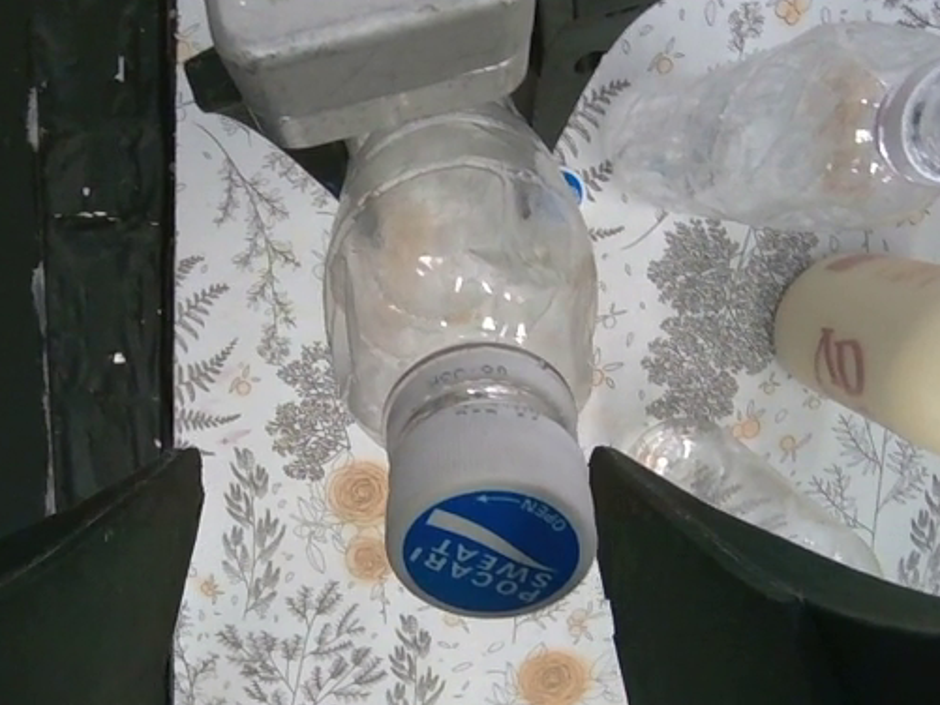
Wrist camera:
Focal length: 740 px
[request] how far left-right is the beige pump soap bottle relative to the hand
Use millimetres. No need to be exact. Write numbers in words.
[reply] right by two hundred five millimetres
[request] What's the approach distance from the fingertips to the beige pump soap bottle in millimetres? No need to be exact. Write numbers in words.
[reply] one hundred twenty-five millimetres
